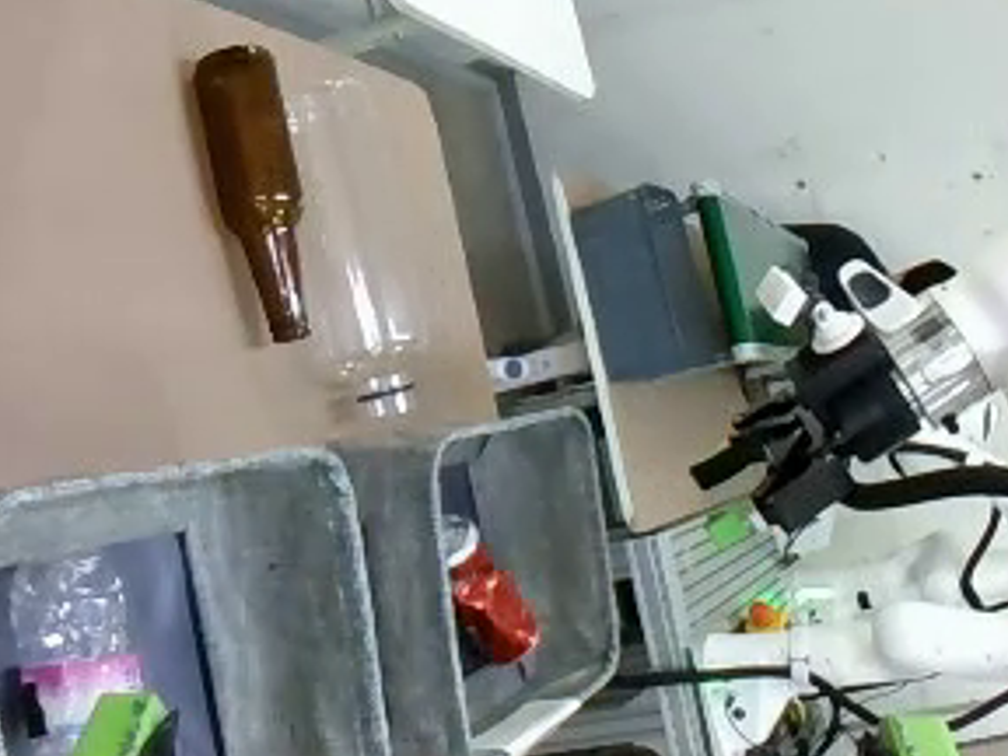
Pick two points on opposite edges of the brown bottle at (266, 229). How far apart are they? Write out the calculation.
Actual size ≈ 19.6 cm
Edges: (230, 51), (290, 342)
Size in the image = sqrt((290 - 230)^2 + (342 - 51)^2) = 297 px
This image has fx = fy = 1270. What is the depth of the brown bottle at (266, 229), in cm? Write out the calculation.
Depth = focal length * actual size / size in the image = 1270 * 19.6 / 297 = 83.8 cm
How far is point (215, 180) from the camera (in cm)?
81.1
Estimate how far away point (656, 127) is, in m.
3.789
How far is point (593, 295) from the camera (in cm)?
206.0
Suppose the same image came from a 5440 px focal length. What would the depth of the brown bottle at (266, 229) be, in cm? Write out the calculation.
Depth = focal length * actual size / size in the image = 5440 * 19.6 / 297 = 359.0 cm
